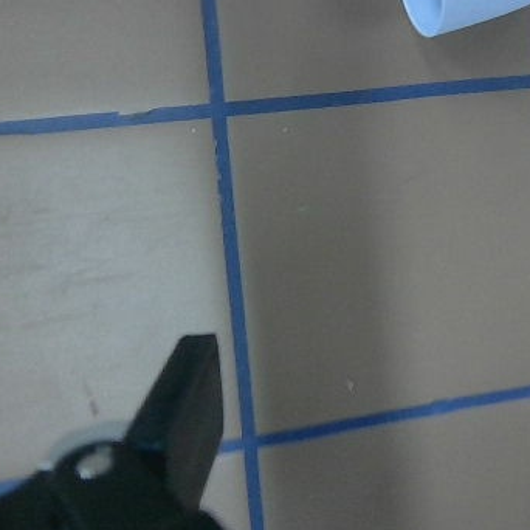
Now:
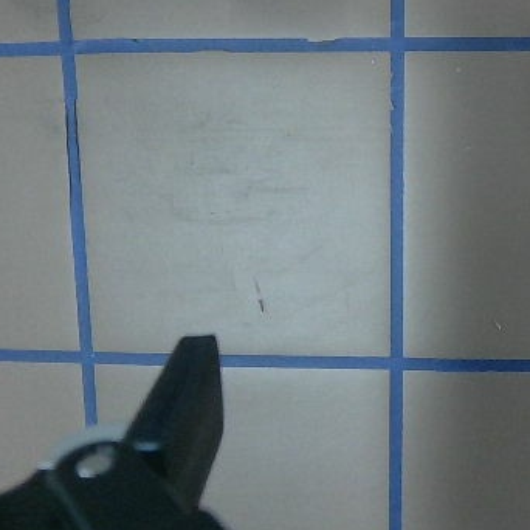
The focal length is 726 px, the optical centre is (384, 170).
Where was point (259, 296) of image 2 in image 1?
[90, 399]
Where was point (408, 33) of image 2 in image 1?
[228, 97]
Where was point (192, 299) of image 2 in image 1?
[12, 415]
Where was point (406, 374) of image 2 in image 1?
[261, 451]
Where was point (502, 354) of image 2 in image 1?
[360, 410]
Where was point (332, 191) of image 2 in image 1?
[163, 272]
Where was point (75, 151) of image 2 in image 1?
out of view
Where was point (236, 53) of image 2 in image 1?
[35, 135]
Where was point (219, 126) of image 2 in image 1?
[23, 217]
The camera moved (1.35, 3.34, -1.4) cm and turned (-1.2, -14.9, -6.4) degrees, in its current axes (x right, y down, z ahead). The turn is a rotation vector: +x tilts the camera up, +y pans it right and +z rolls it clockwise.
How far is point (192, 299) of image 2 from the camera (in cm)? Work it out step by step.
Same point in image 1: (12, 415)
Lens distortion: small
With the camera's turn undone = (12, 415) rotated by (1.2, 14.9, 6.4) degrees = (207, 348)
Shift in y = 348 − 299 = 49 px
Pixels from centre = 348 − 170 = 178 px
Depth = (focal length × move down − pixels from centre × move ahead) / shift = (726 × 3.34 − 178 × (-1.4)) / 49 = (2424.84 − (-249.2)) / 49 = 2674.04 / 49 = 54.6 cm
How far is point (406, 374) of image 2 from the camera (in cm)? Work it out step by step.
Same point in image 1: (261, 451)
Lens distortion: small
With the camera's turn undone = (261, 451) rotated by (1.2, 14.9, 6.4) degrees = (422, 425)
Shift in y = 425 − 374 = 51 px
Pixels from centre = 425 − 170 = 255 px
Depth = (focal length × move down − pixels from centre × move ahead) / shift = (726 × 3.34 − 255 × (-1.4)) / 51 = (2424.84 − (-357)) / 51 = 2781.84 / 51 = 54.5 cm
